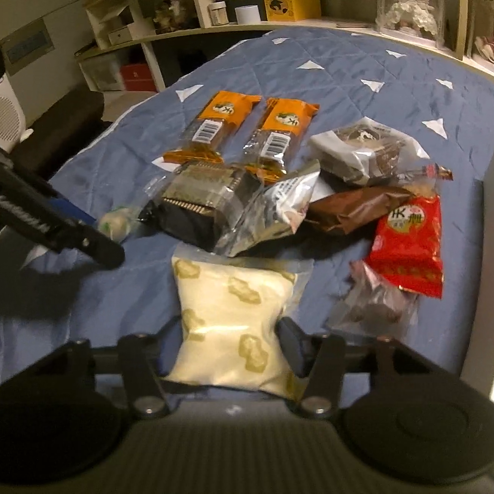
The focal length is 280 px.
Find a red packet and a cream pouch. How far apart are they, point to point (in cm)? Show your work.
Red packet: pixel (409, 243), depth ≈ 14.8 cm
Cream pouch: pixel (233, 323), depth ≈ 13.1 cm
Offset in the image plane ≈ 11.4 cm
Depth offset = 14.8 − 13.1 = 1.7 cm
Distance = √(offset in the image plane² + depth offset²) = √(11.4² + 1.7²) = 11.5 cm
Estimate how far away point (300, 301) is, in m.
0.173
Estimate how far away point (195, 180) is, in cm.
20.2
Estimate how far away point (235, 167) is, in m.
0.212
